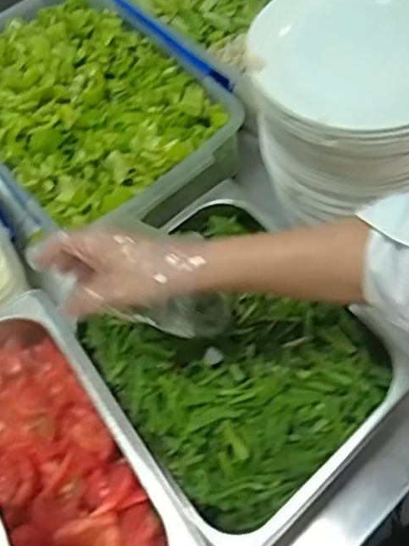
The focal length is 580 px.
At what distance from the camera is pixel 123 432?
0.559 metres

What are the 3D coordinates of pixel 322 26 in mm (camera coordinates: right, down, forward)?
(121, -253, 559)

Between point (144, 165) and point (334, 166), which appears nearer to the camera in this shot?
point (334, 166)

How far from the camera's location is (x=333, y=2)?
562 mm

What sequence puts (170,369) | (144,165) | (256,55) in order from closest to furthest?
(256,55) < (170,369) < (144,165)

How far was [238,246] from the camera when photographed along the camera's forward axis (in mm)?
462

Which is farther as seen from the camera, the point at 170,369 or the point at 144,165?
the point at 144,165

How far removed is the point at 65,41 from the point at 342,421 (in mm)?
602

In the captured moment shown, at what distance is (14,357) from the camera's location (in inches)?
25.21

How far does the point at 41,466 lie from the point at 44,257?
0.649 ft

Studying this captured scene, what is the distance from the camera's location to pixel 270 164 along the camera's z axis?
648 mm

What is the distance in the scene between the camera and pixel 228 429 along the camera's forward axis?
21.92 inches

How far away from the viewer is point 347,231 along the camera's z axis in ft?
1.446

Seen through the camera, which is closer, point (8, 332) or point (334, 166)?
point (334, 166)

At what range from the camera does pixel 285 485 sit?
555mm

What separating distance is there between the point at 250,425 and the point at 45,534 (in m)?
0.185

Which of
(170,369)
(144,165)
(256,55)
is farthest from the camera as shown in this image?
(144,165)

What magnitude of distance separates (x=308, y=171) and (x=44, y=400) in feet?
1.143

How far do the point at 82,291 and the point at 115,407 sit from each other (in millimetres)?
140

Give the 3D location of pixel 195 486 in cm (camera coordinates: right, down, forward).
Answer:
(-0.5, 18.6, 56.7)

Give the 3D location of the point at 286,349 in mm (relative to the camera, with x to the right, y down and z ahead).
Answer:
(87, 77, 622)

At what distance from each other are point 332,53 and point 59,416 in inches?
17.35

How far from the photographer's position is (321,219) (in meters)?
0.650
